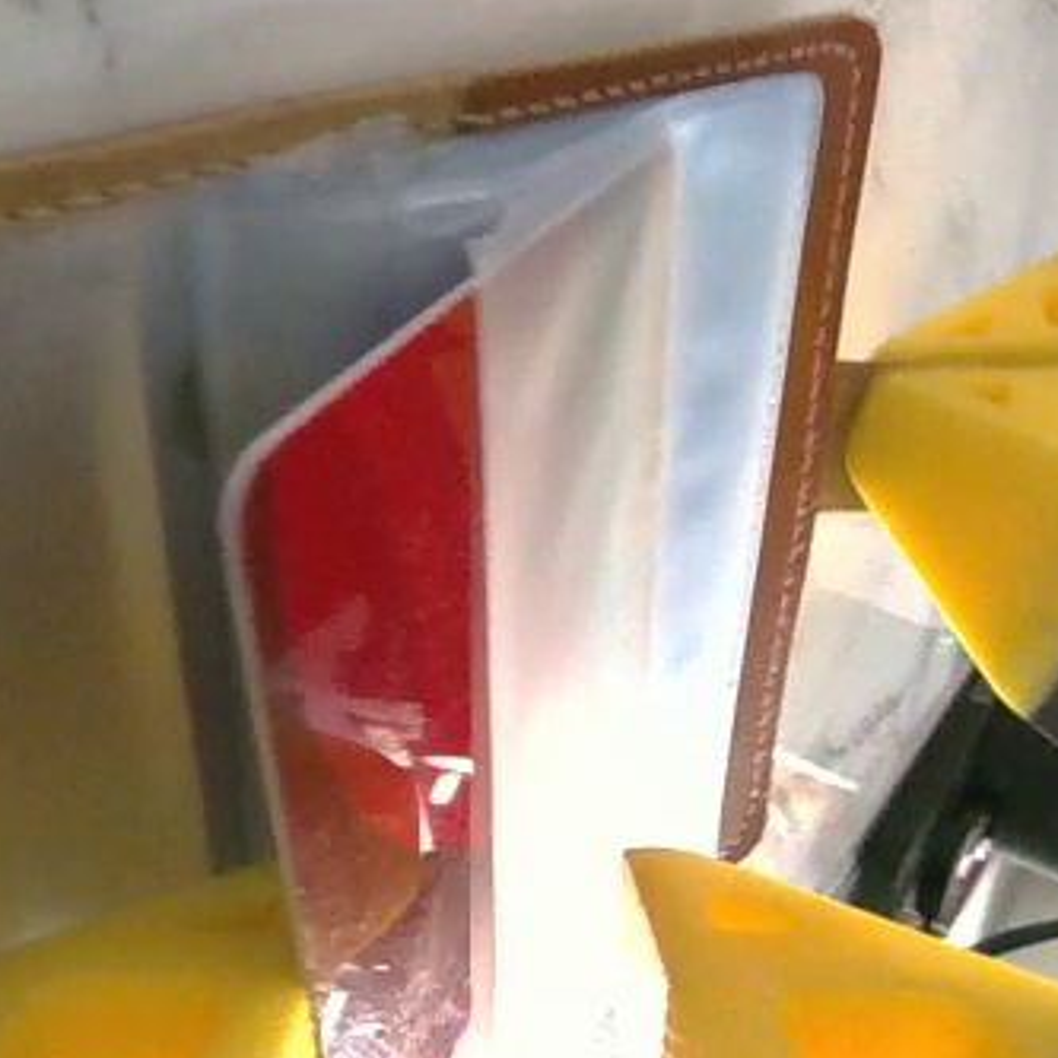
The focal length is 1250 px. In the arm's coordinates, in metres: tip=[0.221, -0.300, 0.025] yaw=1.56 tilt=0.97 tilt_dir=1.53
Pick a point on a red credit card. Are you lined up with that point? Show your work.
Red credit card: at (373, 595)
Going straight down, the gripper lands at: (413, 870)
Gap right in the picture ≈ -0.003 m
Gap up in the picture ≈ 0.028 m
Picture right, in the arm's axes = (cos(yaw), sin(yaw)) = (cos(1.56), sin(1.56)) = (0.011, 1.000)
Picture up, in the arm's axes = (-sin(yaw), cos(yaw)) = (-1.000, 0.011)
Move = gap right × picture right + gap up × picture up = -0.003 × (0.011, 1.000) + 0.028 × (-1.000, 0.011) = (-0.028, -0.003) m
Goal = tip + move = (0.221, -0.300) + (-0.028, -0.003) = (0.193, -0.303) m
Distance to move = √((-0.028)² + (-0.003)²) = 0.028 m
Lined up (within 0.02 m)? 0.028 ≥ 0.02, so no
